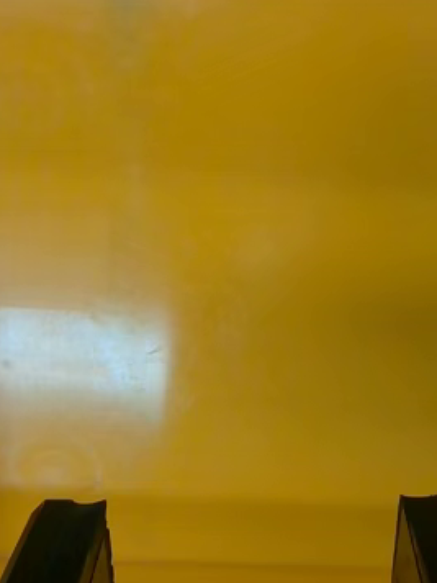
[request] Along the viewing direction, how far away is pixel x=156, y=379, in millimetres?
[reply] 256
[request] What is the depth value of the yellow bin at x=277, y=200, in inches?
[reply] 8.5
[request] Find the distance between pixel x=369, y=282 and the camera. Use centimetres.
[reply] 23.0
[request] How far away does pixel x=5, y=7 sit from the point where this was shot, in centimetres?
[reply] 18.8
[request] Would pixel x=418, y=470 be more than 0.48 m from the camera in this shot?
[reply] no
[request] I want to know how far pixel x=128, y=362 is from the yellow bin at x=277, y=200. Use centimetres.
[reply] 8.7
